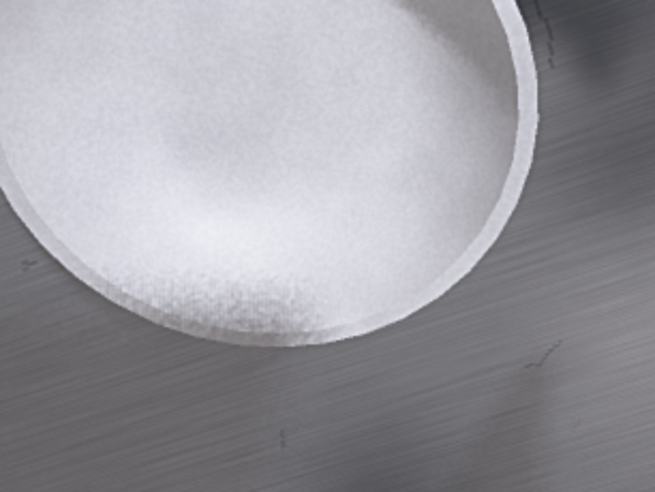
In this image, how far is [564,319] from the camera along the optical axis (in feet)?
0.528

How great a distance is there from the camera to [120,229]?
0.142 metres

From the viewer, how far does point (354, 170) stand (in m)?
0.142

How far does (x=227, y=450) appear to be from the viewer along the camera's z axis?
18.8 centimetres

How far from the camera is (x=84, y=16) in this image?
0.126m

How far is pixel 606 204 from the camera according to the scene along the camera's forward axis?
0.146 m

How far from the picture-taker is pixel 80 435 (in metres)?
0.188
